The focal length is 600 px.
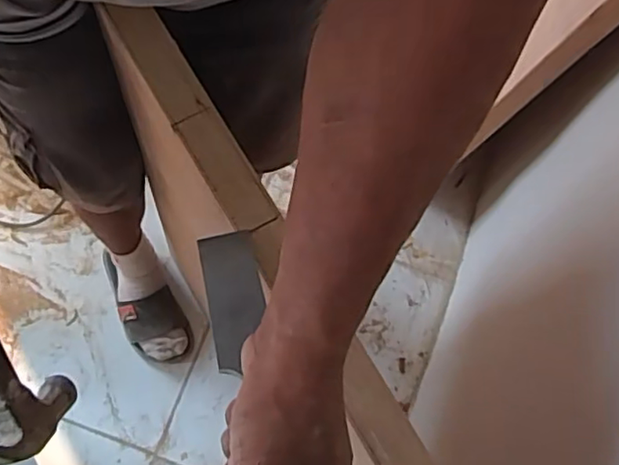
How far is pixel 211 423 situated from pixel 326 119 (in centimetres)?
88.7

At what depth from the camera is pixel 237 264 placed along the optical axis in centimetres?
40.3

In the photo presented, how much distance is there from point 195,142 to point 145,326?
0.674m

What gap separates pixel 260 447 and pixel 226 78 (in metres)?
0.413

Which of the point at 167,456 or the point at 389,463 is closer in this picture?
the point at 389,463

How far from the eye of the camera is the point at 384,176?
0.264 meters

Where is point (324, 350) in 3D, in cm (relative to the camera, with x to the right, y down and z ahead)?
(0.7, 5.5, 27.7)

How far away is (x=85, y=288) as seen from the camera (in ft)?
3.609

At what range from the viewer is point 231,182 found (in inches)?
17.33

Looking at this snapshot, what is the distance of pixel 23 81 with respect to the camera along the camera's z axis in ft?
1.645

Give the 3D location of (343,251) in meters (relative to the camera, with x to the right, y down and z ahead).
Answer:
(0.015, 0.009, 0.272)

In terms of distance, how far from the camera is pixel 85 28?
1.695ft

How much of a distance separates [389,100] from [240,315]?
0.580ft

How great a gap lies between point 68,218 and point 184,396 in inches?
16.11

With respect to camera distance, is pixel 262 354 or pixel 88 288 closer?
pixel 262 354

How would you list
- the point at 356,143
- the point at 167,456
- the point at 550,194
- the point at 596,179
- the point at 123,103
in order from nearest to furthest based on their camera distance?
1. the point at 356,143
2. the point at 123,103
3. the point at 596,179
4. the point at 550,194
5. the point at 167,456

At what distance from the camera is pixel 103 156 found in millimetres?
654

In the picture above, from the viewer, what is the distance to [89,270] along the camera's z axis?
111.1 centimetres

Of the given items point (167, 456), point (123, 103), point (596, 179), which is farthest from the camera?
point (167, 456)

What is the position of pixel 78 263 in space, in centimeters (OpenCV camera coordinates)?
(-43.8, 6.1, 111.5)

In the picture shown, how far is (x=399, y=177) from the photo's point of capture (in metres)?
0.264

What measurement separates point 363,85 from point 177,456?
3.027 feet

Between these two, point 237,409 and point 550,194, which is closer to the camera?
point 237,409
